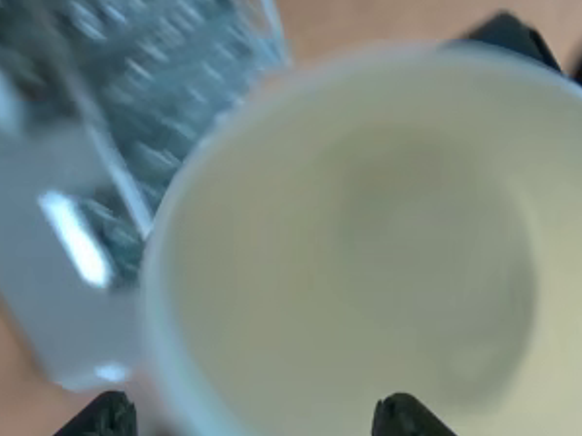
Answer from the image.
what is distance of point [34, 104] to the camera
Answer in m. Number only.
0.285
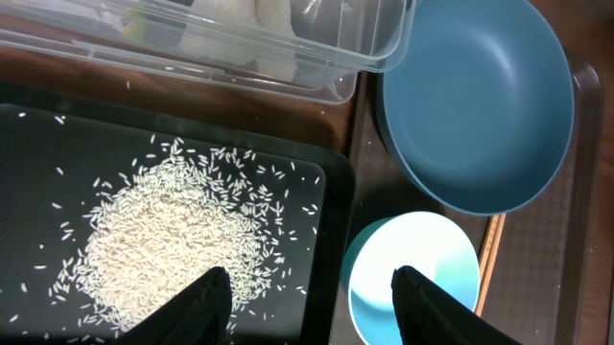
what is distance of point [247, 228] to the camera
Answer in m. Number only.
0.254
